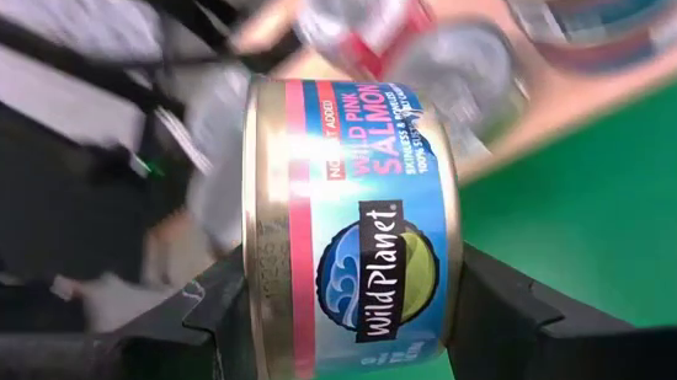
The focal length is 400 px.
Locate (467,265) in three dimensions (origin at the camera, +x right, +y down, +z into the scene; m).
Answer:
(0.026, 0.015, 0.084)

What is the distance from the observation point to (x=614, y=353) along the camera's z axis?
0.158 feet

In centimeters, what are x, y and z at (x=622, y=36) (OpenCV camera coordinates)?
(12.7, -6.9, 18.3)

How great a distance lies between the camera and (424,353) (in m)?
0.097

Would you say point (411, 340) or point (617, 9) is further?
point (617, 9)

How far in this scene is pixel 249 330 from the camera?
0.077 m

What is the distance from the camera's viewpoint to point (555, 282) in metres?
0.341

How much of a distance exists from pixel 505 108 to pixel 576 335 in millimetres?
192

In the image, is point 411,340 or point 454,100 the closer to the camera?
point 411,340

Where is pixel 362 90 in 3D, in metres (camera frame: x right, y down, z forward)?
(0.006, -0.025, 0.099)

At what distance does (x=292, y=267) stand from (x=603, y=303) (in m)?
0.324

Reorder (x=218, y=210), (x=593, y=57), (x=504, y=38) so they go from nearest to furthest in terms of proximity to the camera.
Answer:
(x=593, y=57) → (x=504, y=38) → (x=218, y=210)

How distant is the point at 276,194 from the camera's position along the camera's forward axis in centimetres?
8.1

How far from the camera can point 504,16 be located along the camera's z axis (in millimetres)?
265

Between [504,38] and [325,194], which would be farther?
[504,38]

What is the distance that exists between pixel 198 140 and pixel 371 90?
0.291m

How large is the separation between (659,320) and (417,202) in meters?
0.308

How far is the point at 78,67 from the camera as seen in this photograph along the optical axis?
58.7cm

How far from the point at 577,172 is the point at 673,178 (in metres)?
0.063

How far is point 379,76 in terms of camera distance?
0.304m

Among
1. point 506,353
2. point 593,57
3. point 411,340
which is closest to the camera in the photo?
point 506,353

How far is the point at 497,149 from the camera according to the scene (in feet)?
0.803

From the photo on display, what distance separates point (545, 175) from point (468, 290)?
0.333 meters
